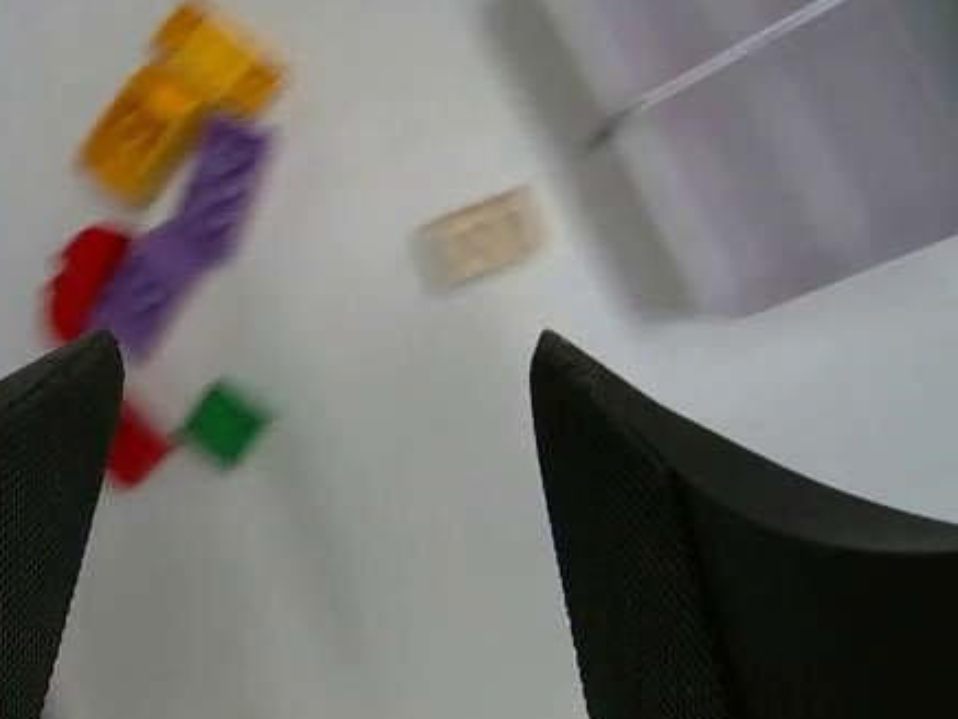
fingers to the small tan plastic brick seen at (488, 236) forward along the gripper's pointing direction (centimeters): 19
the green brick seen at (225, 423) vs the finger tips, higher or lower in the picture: lower
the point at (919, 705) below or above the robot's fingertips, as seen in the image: below
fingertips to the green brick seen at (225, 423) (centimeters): 26
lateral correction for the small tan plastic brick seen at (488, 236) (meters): right: 0.07
